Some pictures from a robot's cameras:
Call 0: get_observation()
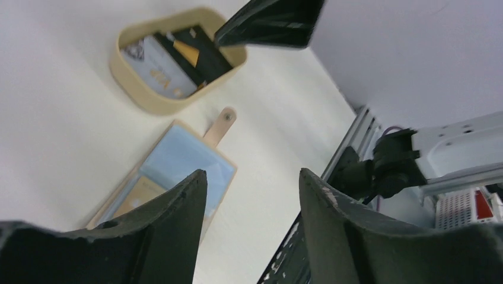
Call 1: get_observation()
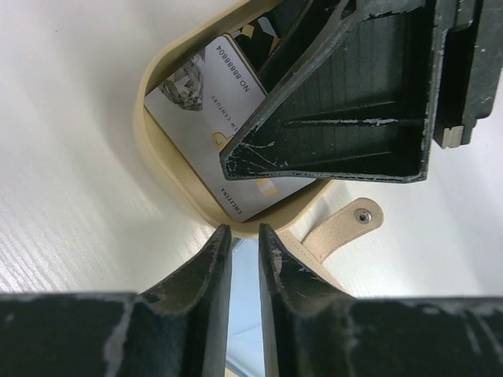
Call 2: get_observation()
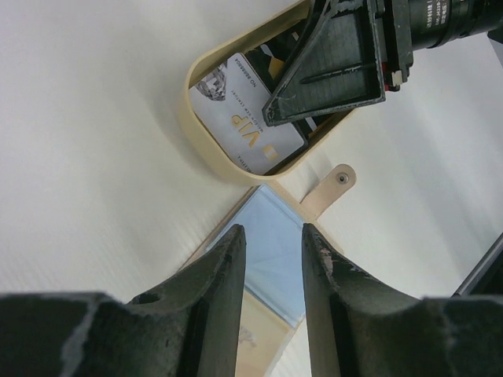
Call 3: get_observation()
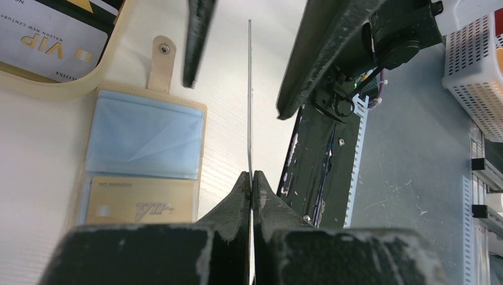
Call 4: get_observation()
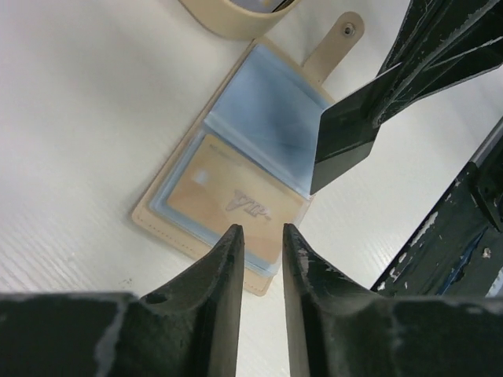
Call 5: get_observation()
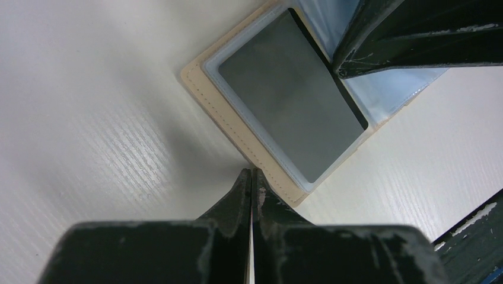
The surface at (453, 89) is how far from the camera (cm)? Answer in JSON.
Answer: {"estimate_cm": 18.0}
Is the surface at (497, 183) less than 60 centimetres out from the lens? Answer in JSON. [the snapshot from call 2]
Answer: {"estimate": true}
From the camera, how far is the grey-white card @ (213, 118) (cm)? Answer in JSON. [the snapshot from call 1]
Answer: {"estimate_cm": 17.1}
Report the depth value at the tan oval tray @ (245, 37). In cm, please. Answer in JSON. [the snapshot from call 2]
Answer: {"estimate_cm": 26.5}
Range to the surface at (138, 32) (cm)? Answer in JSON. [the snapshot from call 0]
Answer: {"estimate_cm": 29.2}
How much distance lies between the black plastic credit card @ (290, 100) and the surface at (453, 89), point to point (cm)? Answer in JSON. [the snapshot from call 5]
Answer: {"estimate_cm": 12.7}
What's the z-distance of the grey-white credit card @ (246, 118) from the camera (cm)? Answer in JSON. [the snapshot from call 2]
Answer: {"estimate_cm": 25.9}
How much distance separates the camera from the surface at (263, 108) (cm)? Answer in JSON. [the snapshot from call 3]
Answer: {"estimate_cm": 31.9}
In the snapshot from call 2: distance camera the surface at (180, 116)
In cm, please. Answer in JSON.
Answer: {"estimate_cm": 25.5}
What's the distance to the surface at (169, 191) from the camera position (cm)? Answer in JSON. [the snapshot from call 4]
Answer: {"estimate_cm": 21.3}
